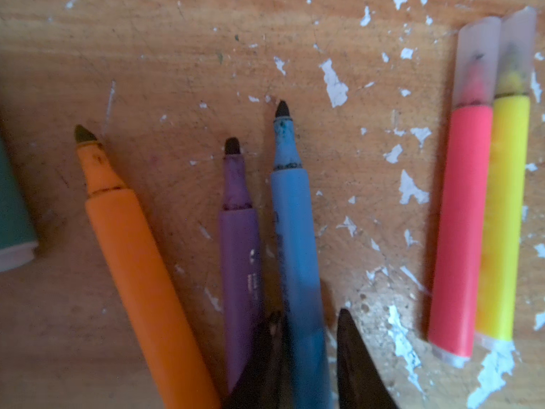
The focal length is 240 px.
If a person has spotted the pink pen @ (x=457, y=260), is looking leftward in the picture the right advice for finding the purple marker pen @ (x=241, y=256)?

Yes

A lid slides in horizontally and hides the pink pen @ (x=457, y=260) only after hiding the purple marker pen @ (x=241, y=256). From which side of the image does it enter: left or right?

Left

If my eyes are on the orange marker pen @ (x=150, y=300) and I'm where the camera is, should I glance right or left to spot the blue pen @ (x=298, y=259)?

Right

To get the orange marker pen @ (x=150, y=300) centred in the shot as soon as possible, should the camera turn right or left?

Left

